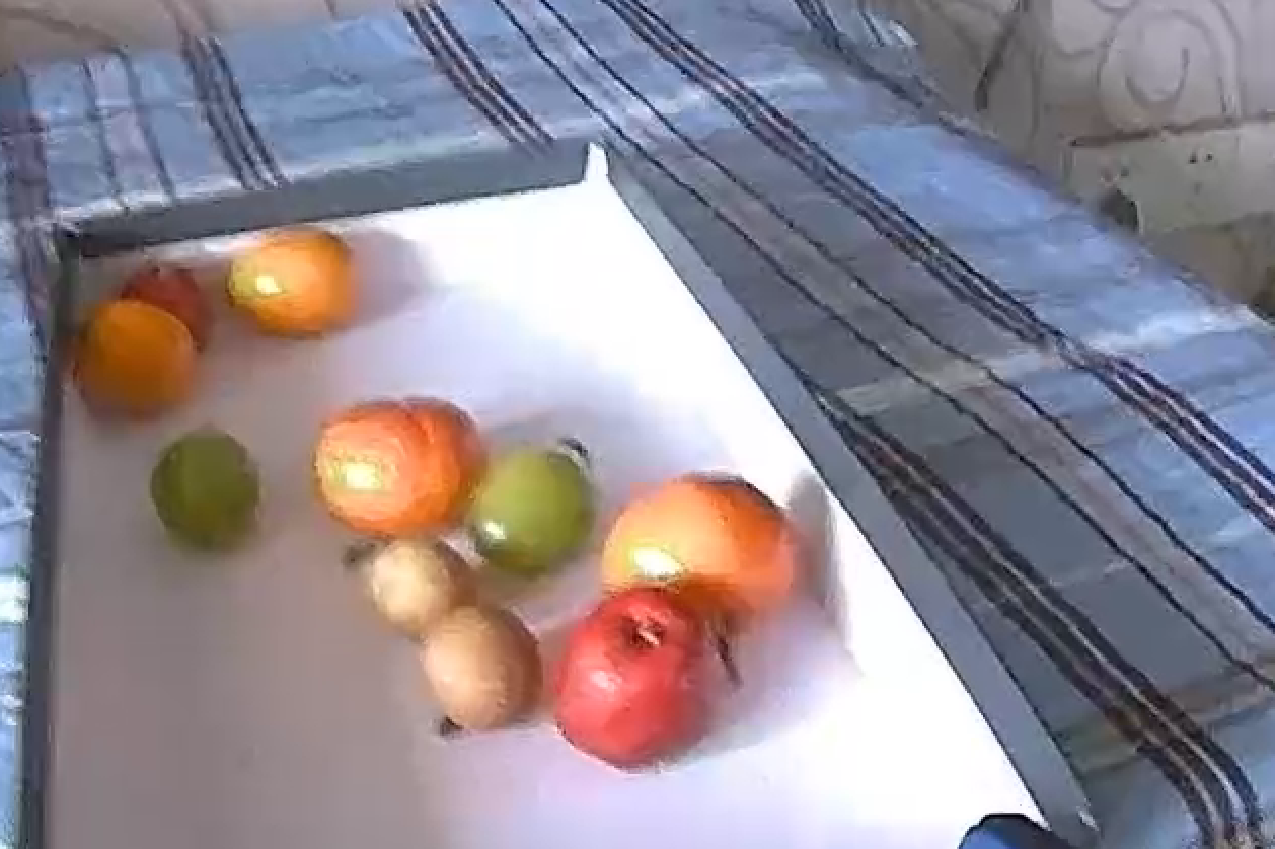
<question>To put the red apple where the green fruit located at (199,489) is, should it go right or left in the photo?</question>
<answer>left</answer>
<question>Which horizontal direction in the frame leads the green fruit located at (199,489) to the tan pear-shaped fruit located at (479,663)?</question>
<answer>right</answer>
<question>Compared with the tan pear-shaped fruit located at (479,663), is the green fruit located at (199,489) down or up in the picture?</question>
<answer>up</answer>
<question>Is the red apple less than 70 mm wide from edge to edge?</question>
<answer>yep</answer>
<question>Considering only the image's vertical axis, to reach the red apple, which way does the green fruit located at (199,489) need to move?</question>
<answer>down</answer>
